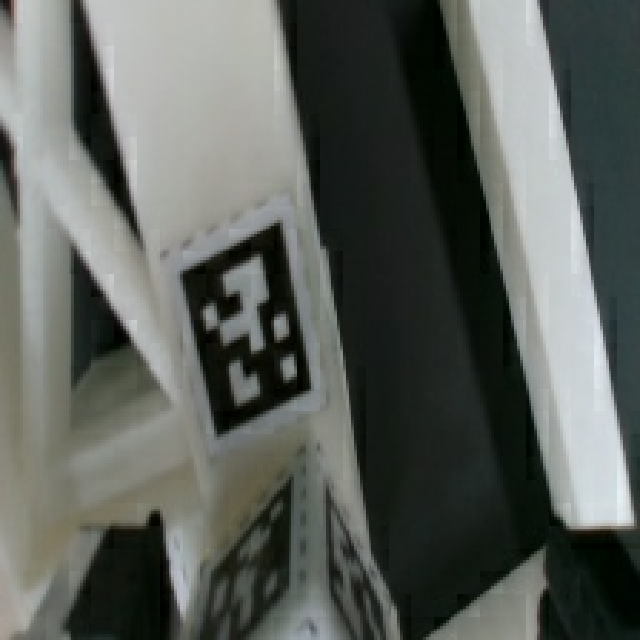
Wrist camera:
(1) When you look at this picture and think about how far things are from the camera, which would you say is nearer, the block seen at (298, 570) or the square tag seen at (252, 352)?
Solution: the block
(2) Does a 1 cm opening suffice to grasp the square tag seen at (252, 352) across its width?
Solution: no
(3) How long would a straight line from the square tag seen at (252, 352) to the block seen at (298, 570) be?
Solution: 28 mm
